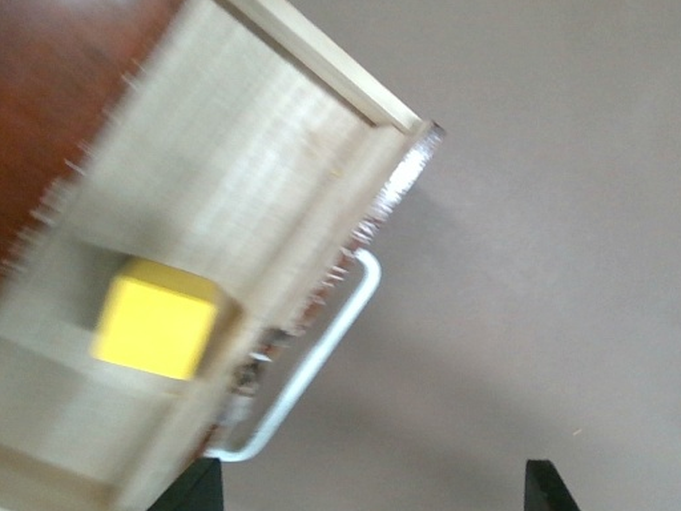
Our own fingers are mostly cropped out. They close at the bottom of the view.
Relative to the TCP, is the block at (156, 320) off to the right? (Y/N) N
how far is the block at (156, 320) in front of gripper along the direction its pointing About 155 millimetres along the axis.
